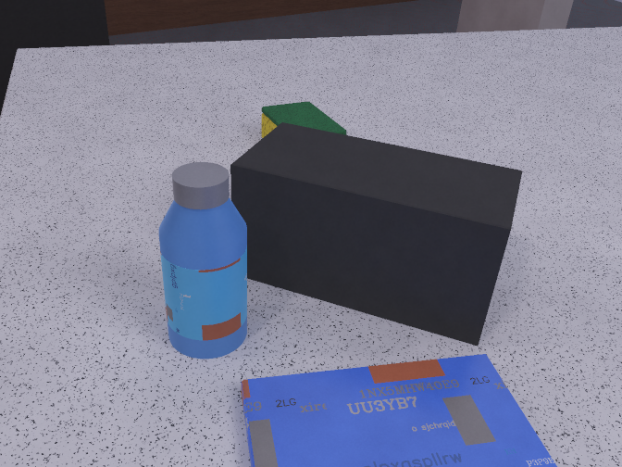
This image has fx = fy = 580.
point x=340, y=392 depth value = 13 in.
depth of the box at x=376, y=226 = 14 in.
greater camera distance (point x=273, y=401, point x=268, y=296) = Point x=268, y=296.
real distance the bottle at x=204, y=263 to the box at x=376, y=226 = 4 in.
